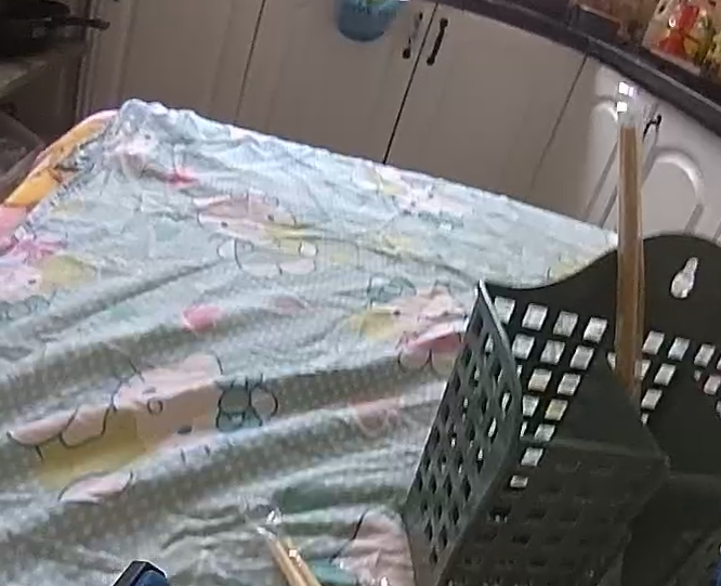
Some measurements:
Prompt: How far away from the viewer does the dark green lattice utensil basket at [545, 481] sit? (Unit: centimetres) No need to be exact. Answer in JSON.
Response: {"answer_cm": 21}

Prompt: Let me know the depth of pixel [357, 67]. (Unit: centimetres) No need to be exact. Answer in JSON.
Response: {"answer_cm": 163}

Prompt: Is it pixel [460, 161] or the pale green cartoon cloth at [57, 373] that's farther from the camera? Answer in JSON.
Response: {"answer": "pixel [460, 161]"}

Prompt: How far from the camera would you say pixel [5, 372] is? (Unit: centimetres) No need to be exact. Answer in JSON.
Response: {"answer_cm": 30}

